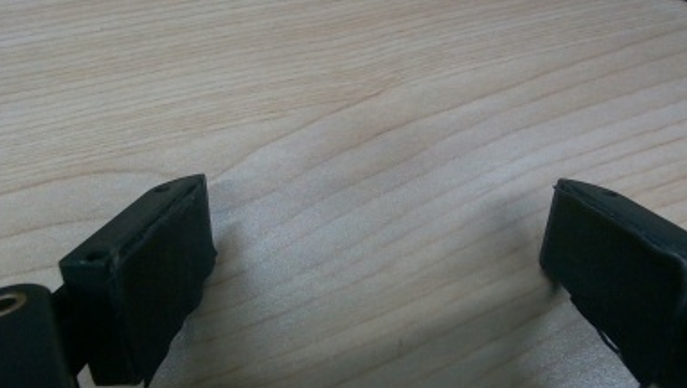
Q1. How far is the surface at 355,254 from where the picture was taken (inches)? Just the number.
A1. 5

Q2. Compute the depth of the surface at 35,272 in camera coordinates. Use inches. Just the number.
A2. 4

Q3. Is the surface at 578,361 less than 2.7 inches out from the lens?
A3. No.

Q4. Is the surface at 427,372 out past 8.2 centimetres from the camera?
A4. Yes.

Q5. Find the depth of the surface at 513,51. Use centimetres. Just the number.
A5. 15

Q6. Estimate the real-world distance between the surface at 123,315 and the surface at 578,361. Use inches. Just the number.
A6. 4

